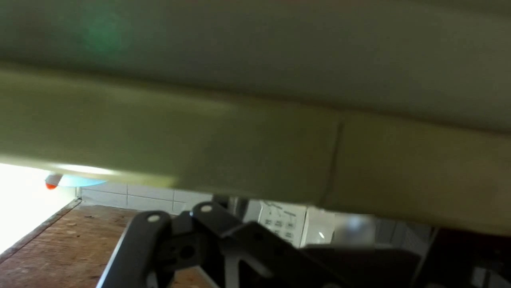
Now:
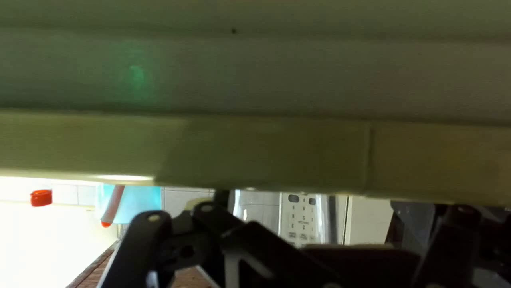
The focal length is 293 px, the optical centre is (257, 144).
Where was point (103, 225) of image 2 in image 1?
[48, 186]
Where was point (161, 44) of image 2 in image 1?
out of view
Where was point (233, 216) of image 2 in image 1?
on the gripper
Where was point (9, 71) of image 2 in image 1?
out of view
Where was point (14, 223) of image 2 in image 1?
out of view
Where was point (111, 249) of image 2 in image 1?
[68, 208]
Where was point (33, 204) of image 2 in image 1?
out of view
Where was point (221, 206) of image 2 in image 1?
on the gripper
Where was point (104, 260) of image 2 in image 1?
[59, 218]
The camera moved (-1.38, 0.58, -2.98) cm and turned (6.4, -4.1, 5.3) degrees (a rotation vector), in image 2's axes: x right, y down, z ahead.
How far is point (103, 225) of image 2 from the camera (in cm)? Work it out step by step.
In image 1: (48, 186)
Lens distortion: small
Corrected for the turn = (48, 186) rotated by (-6.4, 4.1, -5.3) degrees = (79, 235)
Disparity in x = 79 - 103 = -24 px
Pixels from centre = 79 - 257 = -178 px
Depth = (focal length * move right - pixels from centre * move ahead) / disparity = (293 * (-1.38) - (-178) * (-2.98)) / (-24) = (-404.34 - 530.44) / (-24) = -934.78 / (-24) = 38.9 cm
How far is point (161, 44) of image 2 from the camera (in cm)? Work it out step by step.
In image 1: out of view, so can't triangulate
Estimated depth ≈ 10.9 cm
